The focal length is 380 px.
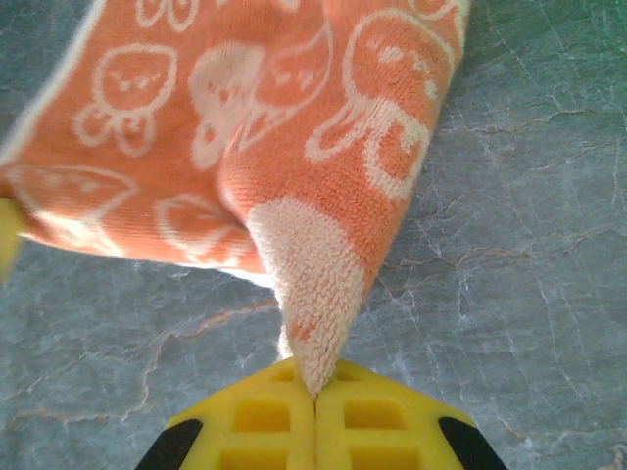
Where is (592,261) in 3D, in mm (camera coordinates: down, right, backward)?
(13, 114, -158)

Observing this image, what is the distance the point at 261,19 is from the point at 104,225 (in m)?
0.121

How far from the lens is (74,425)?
0.728ft

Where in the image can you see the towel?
(275,118)

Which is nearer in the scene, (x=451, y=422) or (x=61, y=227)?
(x=451, y=422)

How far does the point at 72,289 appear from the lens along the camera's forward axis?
0.221 m

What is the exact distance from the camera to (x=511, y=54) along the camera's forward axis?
0.540 feet

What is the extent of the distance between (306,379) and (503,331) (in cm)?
12.3

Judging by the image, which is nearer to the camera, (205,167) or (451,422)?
(451,422)

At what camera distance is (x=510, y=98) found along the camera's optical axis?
16.5 cm

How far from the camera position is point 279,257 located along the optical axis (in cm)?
9.7

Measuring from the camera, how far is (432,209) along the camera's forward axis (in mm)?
173

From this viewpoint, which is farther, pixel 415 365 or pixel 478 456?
pixel 415 365

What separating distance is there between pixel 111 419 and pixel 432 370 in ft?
0.591

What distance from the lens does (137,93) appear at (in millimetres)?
197

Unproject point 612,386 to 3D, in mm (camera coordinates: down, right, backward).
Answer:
(64, 122, -156)

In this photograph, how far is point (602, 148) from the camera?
15.7 cm

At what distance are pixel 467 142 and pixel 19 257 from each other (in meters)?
0.261
